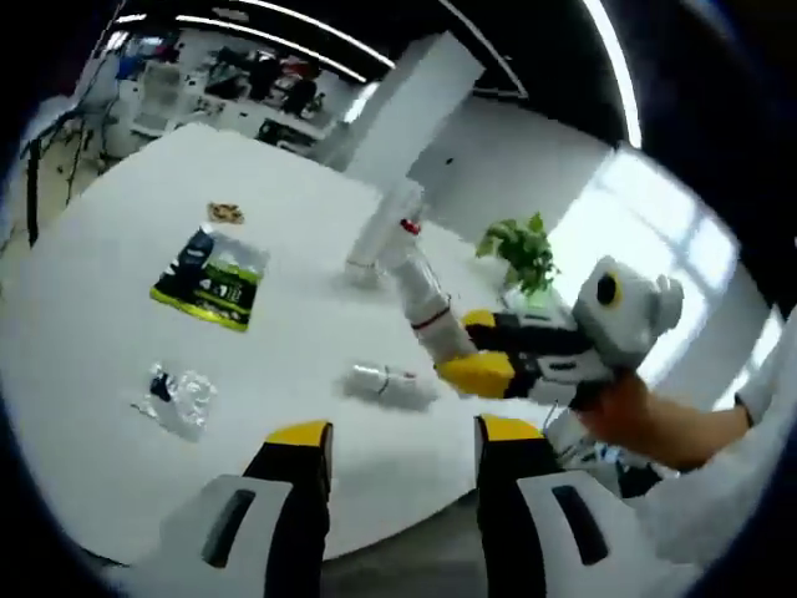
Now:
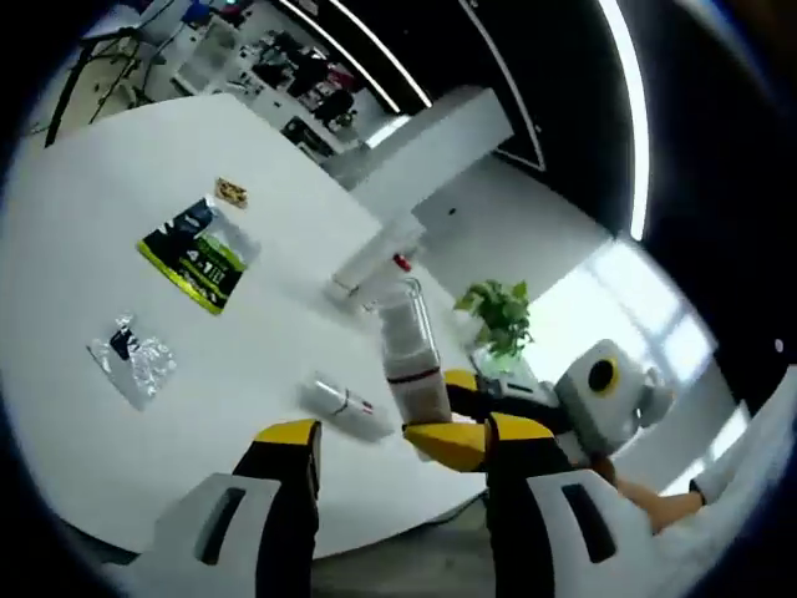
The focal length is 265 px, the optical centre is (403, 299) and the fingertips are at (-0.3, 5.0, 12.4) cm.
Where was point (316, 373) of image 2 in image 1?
[353, 359]
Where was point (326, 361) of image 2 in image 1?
[361, 345]
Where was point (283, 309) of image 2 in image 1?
[306, 306]
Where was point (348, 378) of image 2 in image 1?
[384, 354]
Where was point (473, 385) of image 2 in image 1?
[492, 322]
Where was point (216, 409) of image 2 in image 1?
[264, 420]
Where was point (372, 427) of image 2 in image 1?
[418, 396]
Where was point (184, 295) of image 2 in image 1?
[208, 323]
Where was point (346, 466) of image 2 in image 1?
[399, 440]
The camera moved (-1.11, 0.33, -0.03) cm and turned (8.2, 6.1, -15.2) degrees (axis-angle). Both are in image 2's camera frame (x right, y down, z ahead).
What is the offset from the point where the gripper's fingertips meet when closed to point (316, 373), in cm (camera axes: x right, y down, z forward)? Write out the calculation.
Same point in image 1: (353, 359)
Lens distortion: too large to triangulate
Estimated depth ≈ 25.5 cm
Right of the camera ≈ -8.9 cm
Down from the camera ≈ 7.6 cm
From the fingertips = (right, down, depth) − fingertips = (-8.9, 7.6, 25.5) − (-0.3, 5.0, 12.4) = (-8.6, 2.6, 13.1) cm
Is that point where the fingertips would close? no
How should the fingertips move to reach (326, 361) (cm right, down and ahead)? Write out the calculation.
Same point in image 1: (361, 345)
Lens distortion: too large to triangulate
Estimated depth ≈ 31.3 cm
Right of the camera ≈ -9.5 cm
Down from the camera ≈ 7.8 cm
From the fingertips = (right, down, depth) − fingertips = (-9.5, 7.8, 31.3) − (-0.3, 5.0, 12.4) = (-9.2, 2.8, 18.9) cm
Is that point where the fingertips would close? no
